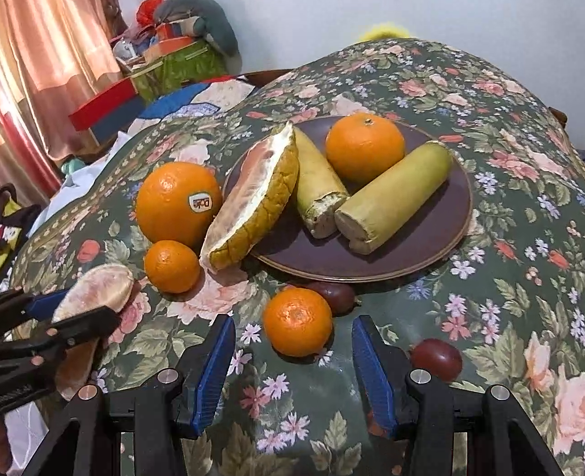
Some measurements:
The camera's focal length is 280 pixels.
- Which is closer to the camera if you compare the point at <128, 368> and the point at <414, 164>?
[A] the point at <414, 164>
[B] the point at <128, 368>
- B
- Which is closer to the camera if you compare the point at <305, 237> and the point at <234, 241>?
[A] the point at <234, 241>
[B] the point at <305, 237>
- A
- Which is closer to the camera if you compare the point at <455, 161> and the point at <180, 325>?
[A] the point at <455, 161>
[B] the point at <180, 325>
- B
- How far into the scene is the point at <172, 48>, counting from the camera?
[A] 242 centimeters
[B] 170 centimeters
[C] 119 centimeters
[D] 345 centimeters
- C
